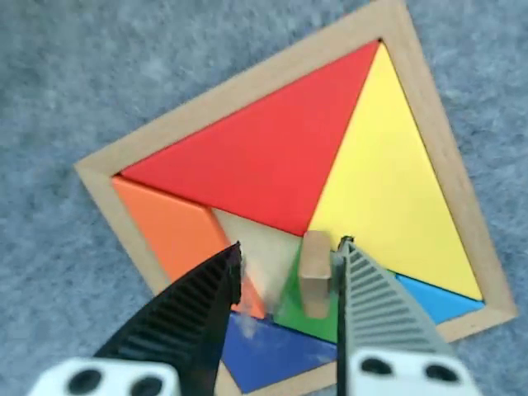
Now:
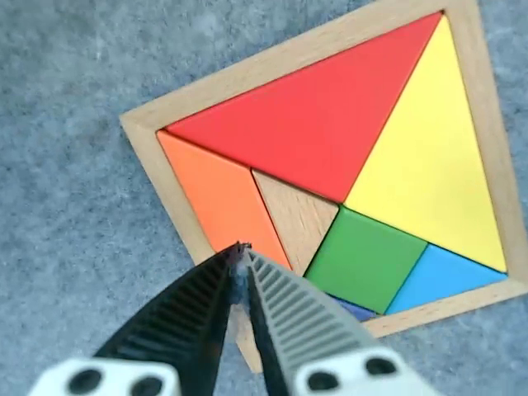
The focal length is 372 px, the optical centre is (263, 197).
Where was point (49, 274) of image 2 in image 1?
[21, 323]
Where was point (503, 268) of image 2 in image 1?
[479, 296]
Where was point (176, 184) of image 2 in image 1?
[134, 227]
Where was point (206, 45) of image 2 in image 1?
[155, 89]
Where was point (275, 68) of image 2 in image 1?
[221, 107]
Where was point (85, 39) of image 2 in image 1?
[38, 91]
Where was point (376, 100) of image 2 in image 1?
[324, 131]
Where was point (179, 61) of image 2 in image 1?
[130, 106]
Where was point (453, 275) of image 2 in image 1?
[426, 304]
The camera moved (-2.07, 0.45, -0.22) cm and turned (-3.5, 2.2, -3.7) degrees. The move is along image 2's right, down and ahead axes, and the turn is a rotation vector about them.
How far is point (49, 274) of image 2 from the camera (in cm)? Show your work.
In image 1: (21, 323)
Lens distortion: small
With the camera's turn undone = (21, 323) rotated by (3.5, -2.2, 3.7) degrees = (-2, 285)
Shift in x = -2 - 49 = -51 px
Pixels from centre = -2 - 263 = -265 px
Depth = (focal length * move right - pixels from centre * move ahead) / shift = (372 * (-2.07) - (-265) * (-0.22)) / (-51) = (-770.04 - 58.3) / (-51) = -828.34 / (-51) = 16.2 cm
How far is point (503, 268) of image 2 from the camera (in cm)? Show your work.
In image 1: (479, 296)
Lens distortion: small
With the camera's turn undone = (479, 296) rotated by (3.5, -2.2, 3.7) degrees = (451, 283)
Shift in x = 451 - 503 = -52 px
Pixels from centre = 451 - 263 = 188 px
Depth = (focal length * move right - pixels from centre * move ahead) / shift = (372 * (-2.07) - 188 * (-0.22)) / (-52) = (-770.04 - (-41.36)) / (-52) = -728.68 / (-52) = 14.0 cm
